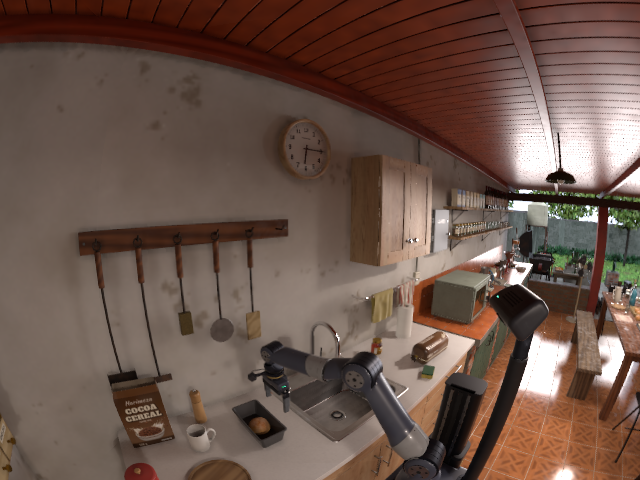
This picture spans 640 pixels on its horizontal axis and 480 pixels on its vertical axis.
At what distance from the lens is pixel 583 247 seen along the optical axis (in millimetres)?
9174

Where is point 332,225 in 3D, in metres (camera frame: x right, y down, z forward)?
(0.067, -0.078, 1.532)

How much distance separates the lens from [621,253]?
24.987 ft

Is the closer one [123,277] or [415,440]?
[415,440]

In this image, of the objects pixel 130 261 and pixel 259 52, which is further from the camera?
pixel 259 52

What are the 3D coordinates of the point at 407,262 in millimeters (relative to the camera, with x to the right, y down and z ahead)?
(672, 173, 2109)

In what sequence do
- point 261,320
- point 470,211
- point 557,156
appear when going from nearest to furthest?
1. point 261,320
2. point 557,156
3. point 470,211

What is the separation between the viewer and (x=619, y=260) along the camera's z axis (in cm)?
747.8

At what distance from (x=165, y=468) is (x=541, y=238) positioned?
15.199 m

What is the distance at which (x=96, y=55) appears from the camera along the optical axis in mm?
654

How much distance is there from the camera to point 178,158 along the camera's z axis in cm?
95.8

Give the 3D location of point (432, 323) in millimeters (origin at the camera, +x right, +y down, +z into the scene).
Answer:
(911, 676, 2111)

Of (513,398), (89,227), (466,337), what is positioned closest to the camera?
(513,398)

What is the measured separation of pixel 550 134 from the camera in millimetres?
1293

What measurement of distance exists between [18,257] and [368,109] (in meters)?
1.758

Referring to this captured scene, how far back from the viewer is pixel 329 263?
1.545 m

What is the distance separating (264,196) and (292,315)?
61.1 centimetres

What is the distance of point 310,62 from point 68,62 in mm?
1019

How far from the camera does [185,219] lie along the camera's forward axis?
3.303 ft

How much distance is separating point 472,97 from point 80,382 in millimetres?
2274

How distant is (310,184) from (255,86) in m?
0.552

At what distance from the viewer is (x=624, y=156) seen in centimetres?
135.6

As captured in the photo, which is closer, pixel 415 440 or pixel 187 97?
pixel 415 440
